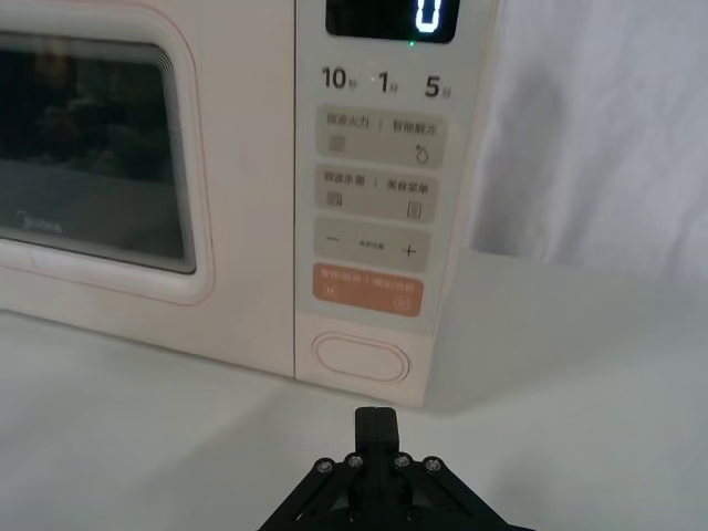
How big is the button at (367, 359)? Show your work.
Actual span ≈ 5.5 cm
Edge pixels: (314, 346), (407, 369)
Apparent span = √((407 - 314)² + (369 - 346)²) = 96 px
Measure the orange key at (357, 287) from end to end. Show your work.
Actual span ≈ 5.8 cm
Edge pixels: (313, 279), (422, 299)
Apparent span = √((422 - 313)² + (299 - 279)²) = 111 px
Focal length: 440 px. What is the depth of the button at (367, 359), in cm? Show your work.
Depth = focal length × actual span / apparent span = 440 × 5.5 / 96 = 25.2 cm
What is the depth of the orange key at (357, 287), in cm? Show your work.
Depth = focal length × actual span / apparent span = 440 × 5.8 / 111 = 23.0 cm
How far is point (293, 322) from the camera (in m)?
0.252
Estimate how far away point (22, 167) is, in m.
0.257
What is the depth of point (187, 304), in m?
0.267
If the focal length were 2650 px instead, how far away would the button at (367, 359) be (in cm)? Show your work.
Depth = focal length × actual span / apparent span = 2650 × 5.5 / 96 = 151.8 cm
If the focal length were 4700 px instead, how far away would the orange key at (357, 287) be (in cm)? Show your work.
Depth = focal length × actual span / apparent span = 4700 × 5.8 / 111 = 245.6 cm
